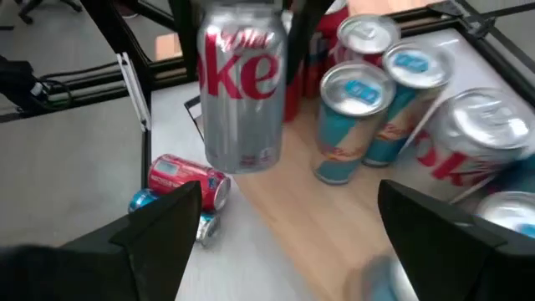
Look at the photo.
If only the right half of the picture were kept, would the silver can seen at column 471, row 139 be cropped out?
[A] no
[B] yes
A
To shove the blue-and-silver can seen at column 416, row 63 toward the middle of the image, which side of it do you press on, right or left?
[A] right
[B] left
A
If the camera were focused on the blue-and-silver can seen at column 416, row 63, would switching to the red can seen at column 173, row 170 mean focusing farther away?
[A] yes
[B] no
A
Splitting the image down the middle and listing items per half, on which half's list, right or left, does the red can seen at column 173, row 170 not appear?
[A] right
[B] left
A
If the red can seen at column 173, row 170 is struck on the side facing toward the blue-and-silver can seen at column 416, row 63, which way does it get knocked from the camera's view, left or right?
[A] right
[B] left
B
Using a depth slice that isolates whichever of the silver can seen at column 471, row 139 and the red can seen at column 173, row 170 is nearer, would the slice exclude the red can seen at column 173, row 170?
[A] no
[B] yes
B
